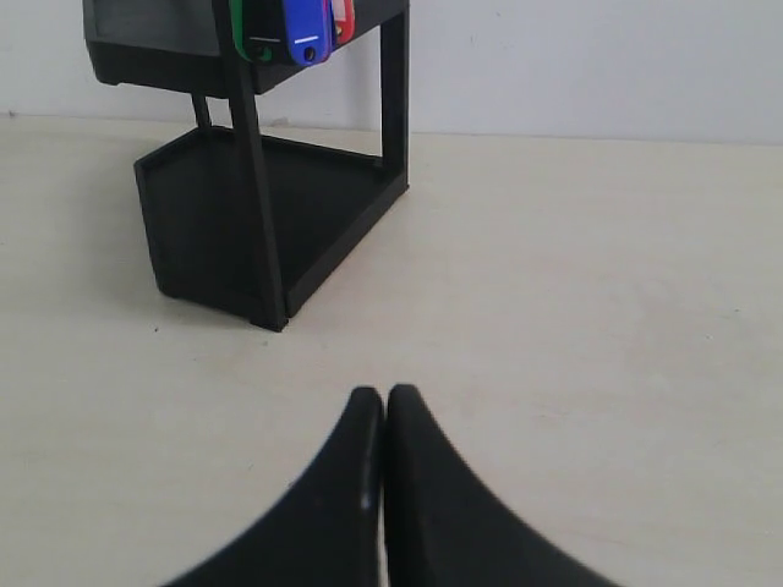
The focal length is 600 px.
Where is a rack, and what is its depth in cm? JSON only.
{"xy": [253, 217], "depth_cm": 35.7}
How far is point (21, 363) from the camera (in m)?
0.384
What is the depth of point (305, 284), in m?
0.417
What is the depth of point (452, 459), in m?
0.088
